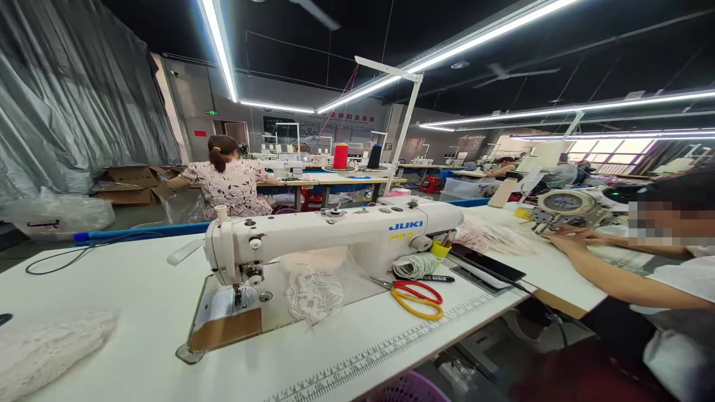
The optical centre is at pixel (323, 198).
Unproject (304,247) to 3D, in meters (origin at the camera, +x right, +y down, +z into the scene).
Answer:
(-0.031, 0.106, 0.284)

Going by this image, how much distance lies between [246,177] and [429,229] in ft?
3.294

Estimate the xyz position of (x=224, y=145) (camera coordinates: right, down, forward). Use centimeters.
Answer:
(-60.9, -43.5, 107.0)

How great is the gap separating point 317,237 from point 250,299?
0.762 feet

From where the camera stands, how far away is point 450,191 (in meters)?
3.490

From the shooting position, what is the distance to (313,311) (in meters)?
0.314

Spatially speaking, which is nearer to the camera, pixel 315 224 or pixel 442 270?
pixel 315 224

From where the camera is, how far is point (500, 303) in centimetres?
36.9

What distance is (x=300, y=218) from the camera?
301 mm

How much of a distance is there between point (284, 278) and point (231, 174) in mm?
881

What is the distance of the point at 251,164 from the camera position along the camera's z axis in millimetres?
1099

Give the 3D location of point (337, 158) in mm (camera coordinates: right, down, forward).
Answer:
(46, -179, 574)

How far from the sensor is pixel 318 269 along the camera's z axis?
417 mm

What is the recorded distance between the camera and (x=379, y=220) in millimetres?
334

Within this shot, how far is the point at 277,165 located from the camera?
5.086 feet

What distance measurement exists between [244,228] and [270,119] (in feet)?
20.834

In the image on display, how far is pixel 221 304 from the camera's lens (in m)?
0.326

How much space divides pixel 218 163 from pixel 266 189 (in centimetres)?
70.4

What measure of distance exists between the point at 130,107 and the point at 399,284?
4119mm
